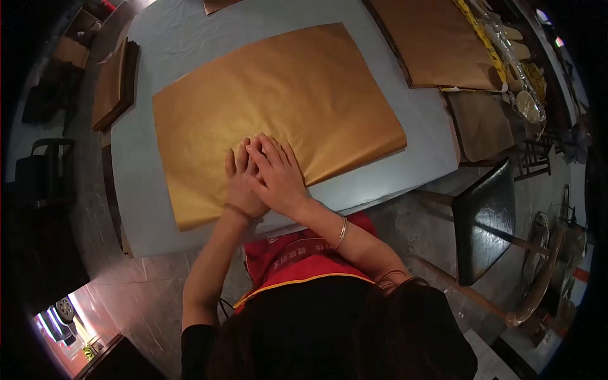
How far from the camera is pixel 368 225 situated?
1.518 feet

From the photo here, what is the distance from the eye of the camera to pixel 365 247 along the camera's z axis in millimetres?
293

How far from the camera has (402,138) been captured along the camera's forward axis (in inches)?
13.00

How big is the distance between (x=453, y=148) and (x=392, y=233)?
2.097ft

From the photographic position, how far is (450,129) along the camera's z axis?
36.2 centimetres

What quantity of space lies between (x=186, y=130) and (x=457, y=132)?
2.118 feet

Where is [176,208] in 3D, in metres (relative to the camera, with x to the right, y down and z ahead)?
(-0.264, 0.037, 0.341)

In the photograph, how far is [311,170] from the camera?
36.0 centimetres

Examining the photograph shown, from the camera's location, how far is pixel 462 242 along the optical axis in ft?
1.565

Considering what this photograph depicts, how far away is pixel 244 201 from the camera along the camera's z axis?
0.335 m

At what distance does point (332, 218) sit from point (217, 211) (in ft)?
0.701

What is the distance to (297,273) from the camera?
0.258 m

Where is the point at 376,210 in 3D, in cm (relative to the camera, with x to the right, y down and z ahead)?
(36.4, 9.7, 91.8)

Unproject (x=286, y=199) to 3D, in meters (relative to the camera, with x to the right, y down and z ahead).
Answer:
(-0.028, 0.014, 0.311)

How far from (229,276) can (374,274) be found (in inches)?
34.44

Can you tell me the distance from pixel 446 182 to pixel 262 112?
3.412 feet

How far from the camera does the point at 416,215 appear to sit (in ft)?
2.861
